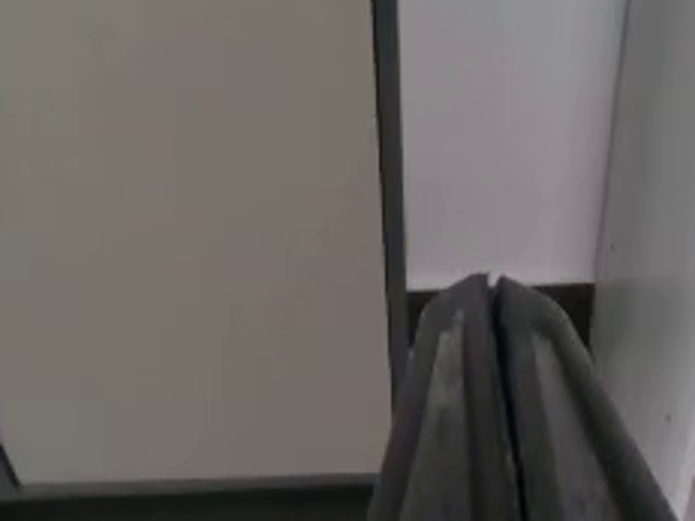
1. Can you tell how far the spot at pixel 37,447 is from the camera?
approx. 64.2 centimetres
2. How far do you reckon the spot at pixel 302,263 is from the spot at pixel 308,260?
approx. 0.4 centimetres
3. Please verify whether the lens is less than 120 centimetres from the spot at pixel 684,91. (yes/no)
yes
